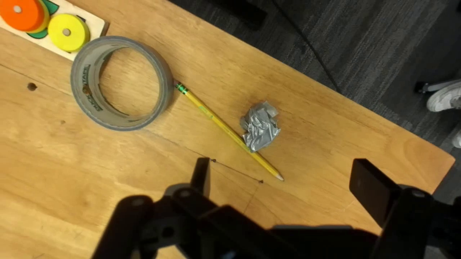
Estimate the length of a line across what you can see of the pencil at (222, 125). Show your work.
True span: about 18.1 cm
Opposite edges: (175, 82), (283, 180)
Span in pixels = sqrt((283 - 175)^2 + (180 - 82)^2) = 146 px
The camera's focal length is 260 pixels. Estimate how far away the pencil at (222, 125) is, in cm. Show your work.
Depth = focal length * true span / span in pixels = 260 * 18.1 / 146 = 32.2 cm
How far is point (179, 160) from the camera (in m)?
0.325
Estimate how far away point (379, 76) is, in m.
1.248
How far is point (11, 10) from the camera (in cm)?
25.0
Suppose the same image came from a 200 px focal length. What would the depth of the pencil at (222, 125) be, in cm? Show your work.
Depth = focal length * true span / span in pixels = 200 * 18.1 / 146 = 24.8 cm
